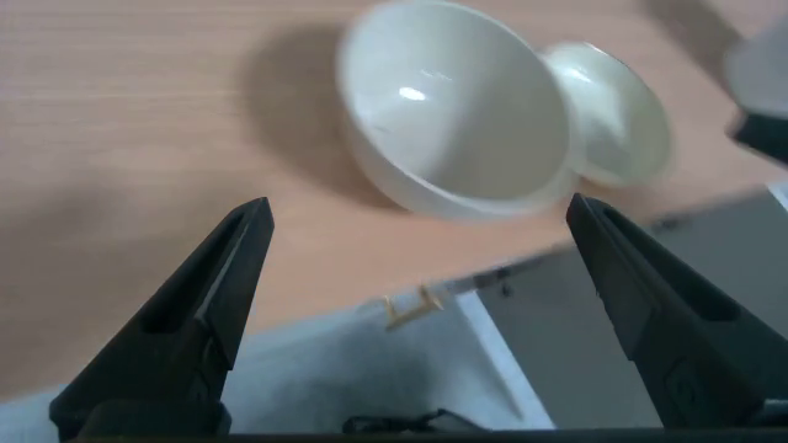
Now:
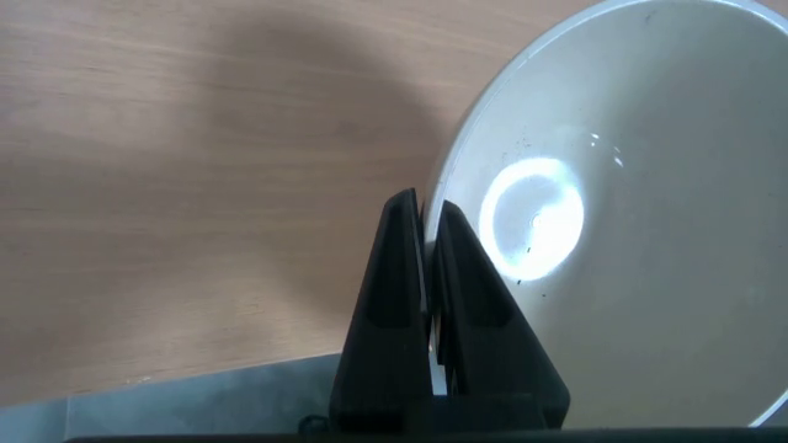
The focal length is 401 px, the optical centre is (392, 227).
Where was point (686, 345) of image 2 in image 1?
hidden
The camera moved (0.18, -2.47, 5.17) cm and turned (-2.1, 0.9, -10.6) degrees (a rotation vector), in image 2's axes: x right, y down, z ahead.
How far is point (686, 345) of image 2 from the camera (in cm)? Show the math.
Match in image 1: hidden, so can't triangulate
Depth by eye ≈ 16.6 cm
